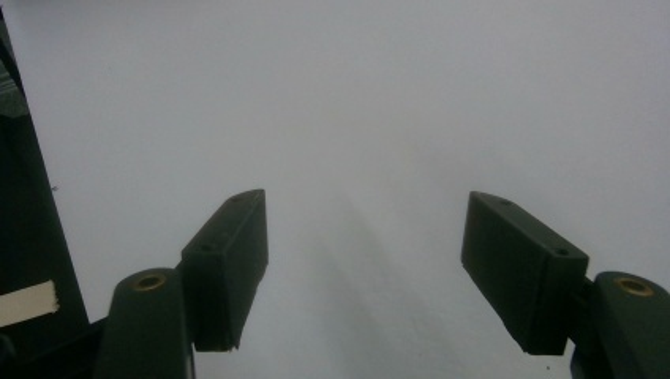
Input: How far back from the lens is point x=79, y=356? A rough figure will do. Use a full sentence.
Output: The picture puts point x=79, y=356 at a depth of 7 inches.
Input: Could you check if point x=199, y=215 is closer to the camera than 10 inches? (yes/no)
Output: yes
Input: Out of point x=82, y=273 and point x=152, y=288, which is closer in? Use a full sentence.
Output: Of point x=82, y=273 and point x=152, y=288, the lower depth value goes to point x=152, y=288.
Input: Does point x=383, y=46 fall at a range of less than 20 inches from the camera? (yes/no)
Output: yes
